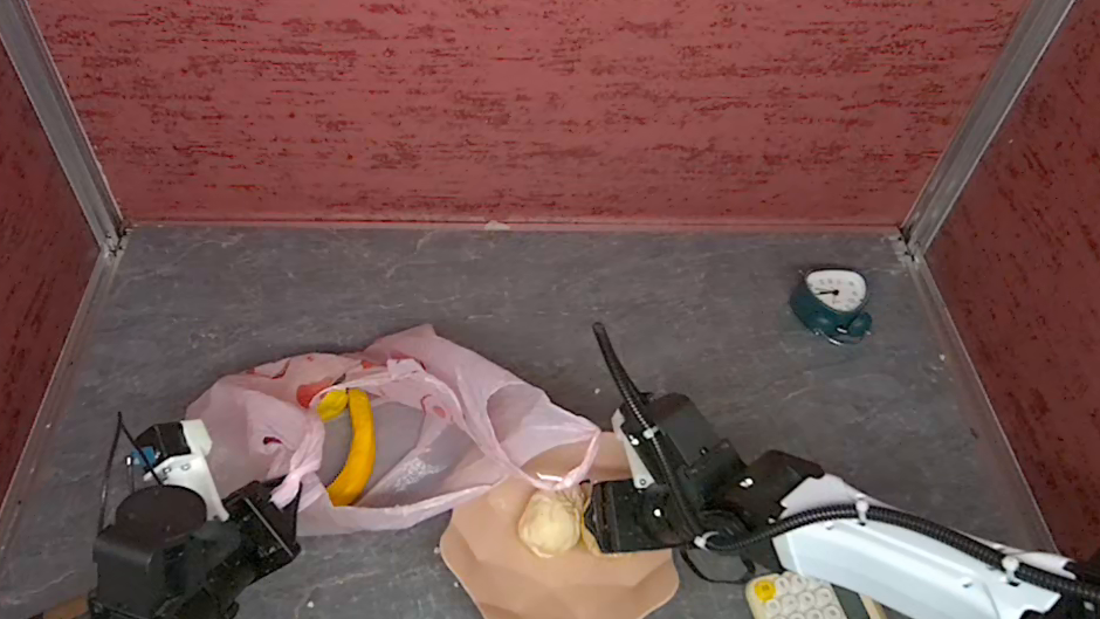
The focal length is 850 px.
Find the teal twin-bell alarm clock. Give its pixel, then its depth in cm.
(831, 303), 110.1 cm
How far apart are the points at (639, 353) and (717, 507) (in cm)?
47.3
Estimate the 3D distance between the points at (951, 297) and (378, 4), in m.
0.892
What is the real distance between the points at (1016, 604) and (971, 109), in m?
0.829
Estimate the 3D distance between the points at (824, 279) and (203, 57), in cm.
84.6
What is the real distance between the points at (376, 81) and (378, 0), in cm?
11.3
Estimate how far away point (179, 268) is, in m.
1.186
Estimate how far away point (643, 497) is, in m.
0.783
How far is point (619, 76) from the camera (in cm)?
106.9
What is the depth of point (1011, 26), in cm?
101.8
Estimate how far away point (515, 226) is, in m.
1.268
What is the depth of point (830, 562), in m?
0.579
